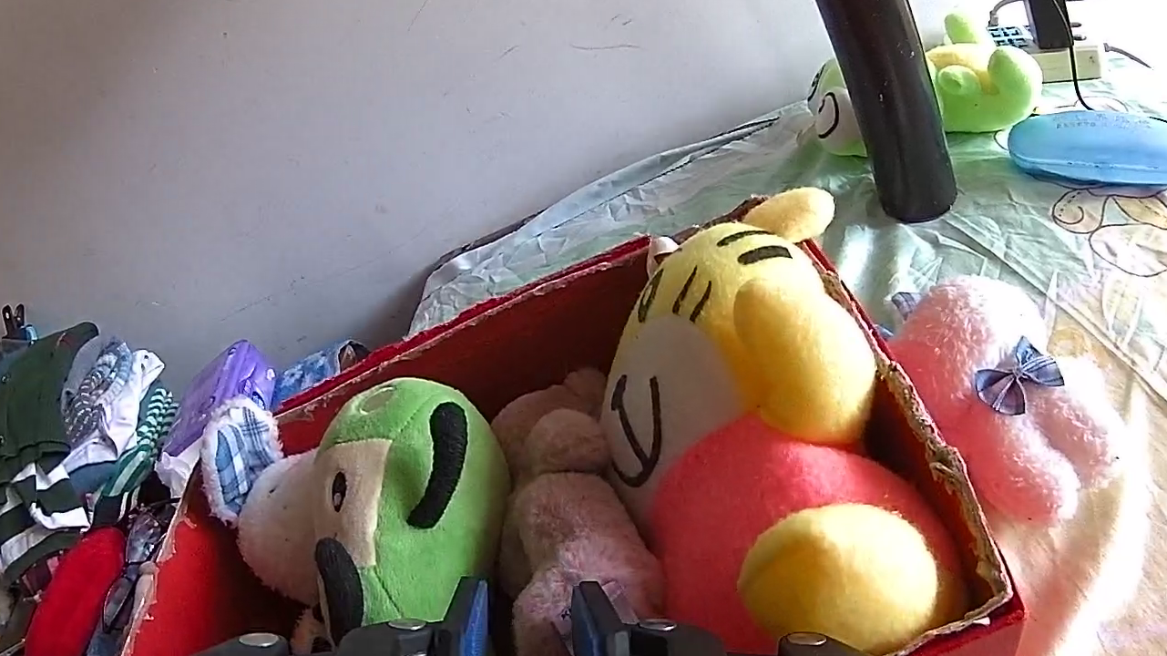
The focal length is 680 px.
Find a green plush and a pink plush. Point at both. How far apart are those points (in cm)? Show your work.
Green plush: at (408, 481), depth ≈ 22.2 cm
Pink plush: at (1030, 461), depth ≈ 21.3 cm
Offset in the image plane ≈ 23.5 cm
Depth offset = 22.2 − 21.3 = 0.9 cm
Straight-line distance = √(offset in the image plane² + depth offset²) = √(23.5² + 0.9²) = 23.5 cm
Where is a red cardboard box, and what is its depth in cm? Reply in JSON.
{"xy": [509, 345], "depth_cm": 29.1}
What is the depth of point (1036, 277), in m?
0.311
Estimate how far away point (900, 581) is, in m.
0.112
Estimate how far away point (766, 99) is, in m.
0.597
